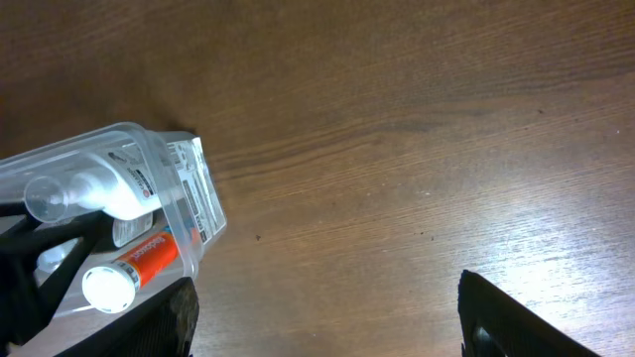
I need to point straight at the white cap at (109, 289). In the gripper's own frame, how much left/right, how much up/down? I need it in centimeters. left: 12.9 centimetres, down: 7.6 centimetres
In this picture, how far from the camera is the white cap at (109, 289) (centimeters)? 20.0 centimetres
